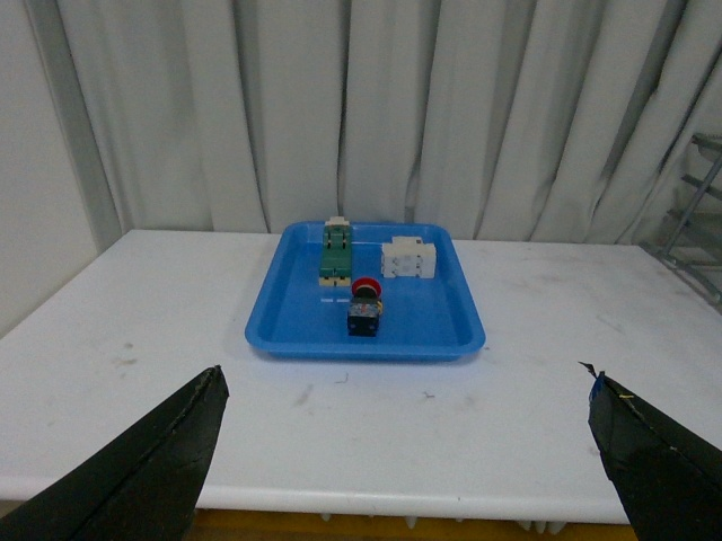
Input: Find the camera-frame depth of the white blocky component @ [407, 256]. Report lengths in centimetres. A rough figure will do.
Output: About 63 centimetres
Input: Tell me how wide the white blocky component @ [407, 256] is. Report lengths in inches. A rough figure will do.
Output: About 3 inches
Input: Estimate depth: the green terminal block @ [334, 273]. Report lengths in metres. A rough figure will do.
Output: About 0.61 metres
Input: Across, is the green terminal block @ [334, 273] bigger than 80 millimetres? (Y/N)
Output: N
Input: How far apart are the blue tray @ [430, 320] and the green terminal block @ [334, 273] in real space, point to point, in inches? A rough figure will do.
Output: About 6 inches
